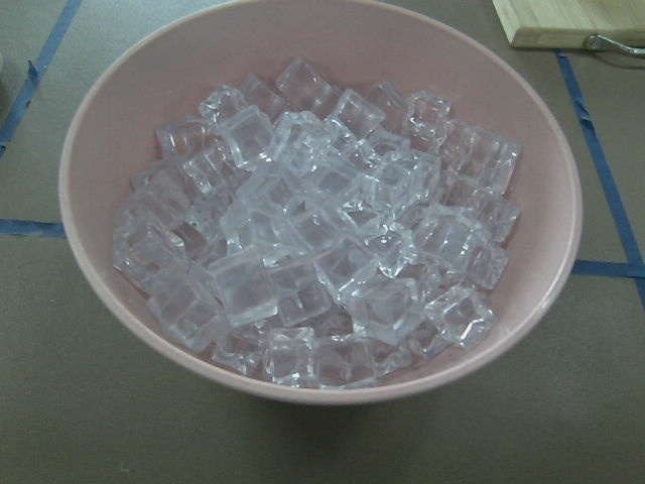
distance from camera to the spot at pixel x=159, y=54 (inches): 9
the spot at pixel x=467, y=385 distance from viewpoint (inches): 9
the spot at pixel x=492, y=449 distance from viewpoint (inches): 9
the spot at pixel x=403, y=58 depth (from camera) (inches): 10
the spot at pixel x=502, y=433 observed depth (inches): 9
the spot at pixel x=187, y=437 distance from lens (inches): 9
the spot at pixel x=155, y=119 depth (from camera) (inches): 9
